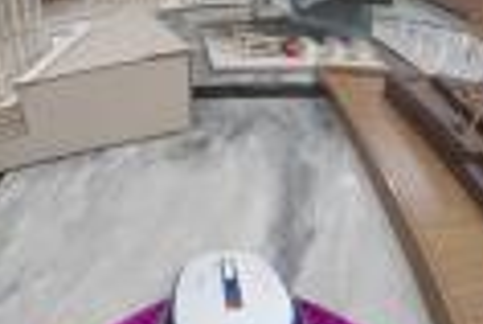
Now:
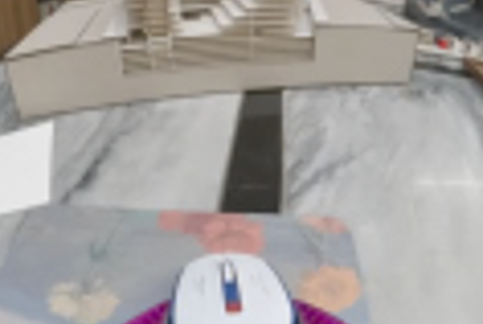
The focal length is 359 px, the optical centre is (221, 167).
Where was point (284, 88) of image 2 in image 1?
[7, 170]
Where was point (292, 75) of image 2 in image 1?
[10, 155]
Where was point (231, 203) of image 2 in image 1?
out of view
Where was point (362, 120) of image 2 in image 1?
[70, 216]
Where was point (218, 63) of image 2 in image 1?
out of view
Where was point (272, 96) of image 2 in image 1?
out of view
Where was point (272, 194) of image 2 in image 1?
out of view
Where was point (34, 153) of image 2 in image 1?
out of view
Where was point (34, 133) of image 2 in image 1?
out of view
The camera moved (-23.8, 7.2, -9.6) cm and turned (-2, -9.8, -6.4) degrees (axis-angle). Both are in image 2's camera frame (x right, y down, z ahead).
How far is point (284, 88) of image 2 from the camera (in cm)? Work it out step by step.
In image 1: (7, 170)
Lens distortion: too large to triangulate
Depth ≈ 44.9 cm
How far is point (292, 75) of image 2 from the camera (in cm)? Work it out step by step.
In image 1: (10, 155)
Lens distortion: too large to triangulate
Depth ≈ 43.7 cm
